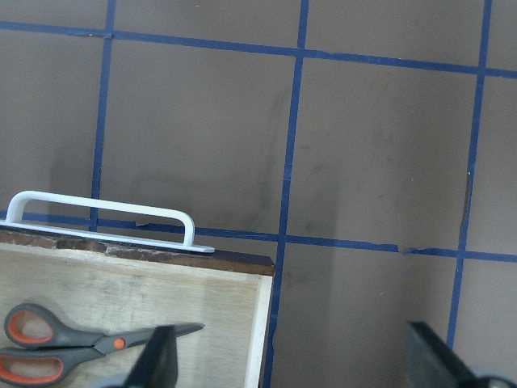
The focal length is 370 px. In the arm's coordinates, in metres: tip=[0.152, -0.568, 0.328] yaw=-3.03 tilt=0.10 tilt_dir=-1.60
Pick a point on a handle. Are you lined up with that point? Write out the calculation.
Handle: at (60, 335)
Where the gripper would land: (272, 265)
Error right in the picture: about -0.202 m
Error up in the picture: about -0.072 m
Picture right, in the arm's axes = (cos(yaw), sin(yaw)) = (cos(-3.03), sin(-3.03)) = (-0.994, -0.111)
Picture up, in the arm's axes = (-sin(yaw), cos(yaw)) = (0.111, -0.994)
Move = error right * picture right + error up * picture up = -0.202 * (-0.994, -0.111) + (-0.072) * (0.111, -0.994) = (0.193, 0.094) m
New position = tip + move = (0.152, -0.568) + (0.193, 0.094) = (0.345, -0.474) m
Distance to move = sqrt(0.193^2 + 0.094^2) = 0.215 m
Lined up (within 0.02 m)? 0.215 >= 0.02, so no
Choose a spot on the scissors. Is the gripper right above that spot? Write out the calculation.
Scissors: at (54, 352)
Where the gripper would land: (272, 265)
Error right in the picture: about -0.207 m
Error up in the picture: about -0.087 m
Picture right, in the arm's axes = (cos(yaw), sin(yaw)) = (cos(-3.03), sin(-3.03)) = (-0.994, -0.111)
Picture up, in the arm's axes = (-sin(yaw), cos(yaw)) = (0.111, -0.994)
Move = error right * picture right + error up * picture up = -0.207 * (-0.994, -0.111) + (-0.087) * (0.111, -0.994) = (0.196, 0.109) m
New position = tip + move = (0.152, -0.568) + (0.196, 0.109) = (0.348, -0.459) m
Distance to move = sqrt(0.196^2 + 0.109^2) = 0.224 m
Lined up (within 0.02 m)? 0.224 >= 0.02, so no
